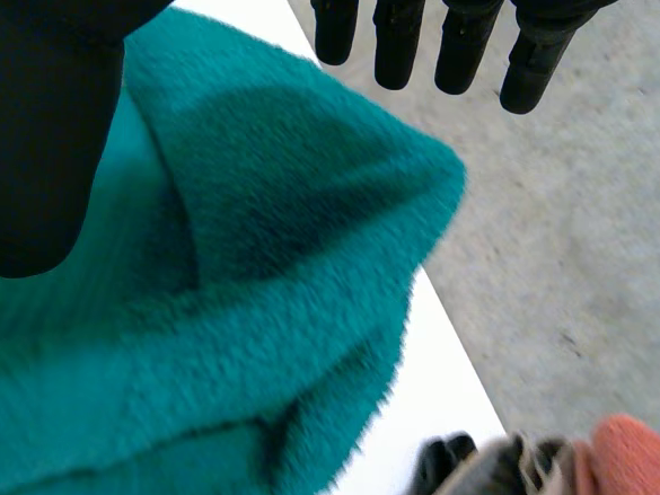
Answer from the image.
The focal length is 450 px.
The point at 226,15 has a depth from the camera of 16.0 in.
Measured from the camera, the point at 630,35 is 17.5 in away.
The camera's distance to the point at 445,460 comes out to 12.4 in.
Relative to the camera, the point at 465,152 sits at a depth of 20.5 in.
